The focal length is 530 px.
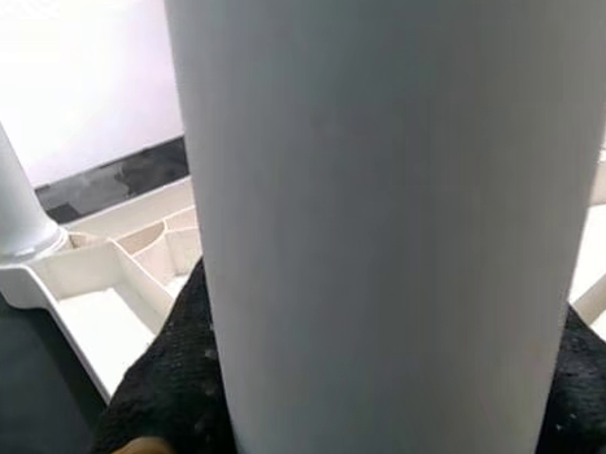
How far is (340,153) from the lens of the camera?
0.045 metres

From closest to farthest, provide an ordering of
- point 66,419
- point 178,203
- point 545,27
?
point 545,27 < point 66,419 < point 178,203

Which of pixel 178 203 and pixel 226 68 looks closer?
pixel 226 68

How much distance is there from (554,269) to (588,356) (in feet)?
0.059

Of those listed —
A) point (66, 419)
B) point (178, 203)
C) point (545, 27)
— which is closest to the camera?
point (545, 27)

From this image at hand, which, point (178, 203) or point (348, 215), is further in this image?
point (178, 203)

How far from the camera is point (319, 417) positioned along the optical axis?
5.1 centimetres

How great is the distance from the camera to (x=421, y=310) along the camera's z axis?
5.0cm

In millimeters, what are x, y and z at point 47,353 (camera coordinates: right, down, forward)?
(-146, 72, 299)

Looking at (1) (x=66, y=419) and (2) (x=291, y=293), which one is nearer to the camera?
(2) (x=291, y=293)

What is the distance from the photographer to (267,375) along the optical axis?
0.169ft

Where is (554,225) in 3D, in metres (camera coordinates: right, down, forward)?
(0.025, 0.000, 0.051)

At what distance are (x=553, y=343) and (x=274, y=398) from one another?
0.029 metres

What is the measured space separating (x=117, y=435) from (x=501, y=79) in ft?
0.172

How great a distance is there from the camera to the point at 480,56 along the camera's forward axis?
4.2 centimetres

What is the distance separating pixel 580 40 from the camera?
1.72 inches

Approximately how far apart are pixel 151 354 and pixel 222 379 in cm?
1.0

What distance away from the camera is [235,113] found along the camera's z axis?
4.8 centimetres

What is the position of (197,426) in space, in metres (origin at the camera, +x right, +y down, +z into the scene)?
(-0.012, 0.022, 0.057)

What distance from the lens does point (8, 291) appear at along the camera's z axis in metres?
0.336

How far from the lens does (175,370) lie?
2.42 inches

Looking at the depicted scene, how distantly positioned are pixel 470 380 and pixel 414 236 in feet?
0.052

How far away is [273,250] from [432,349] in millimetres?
18
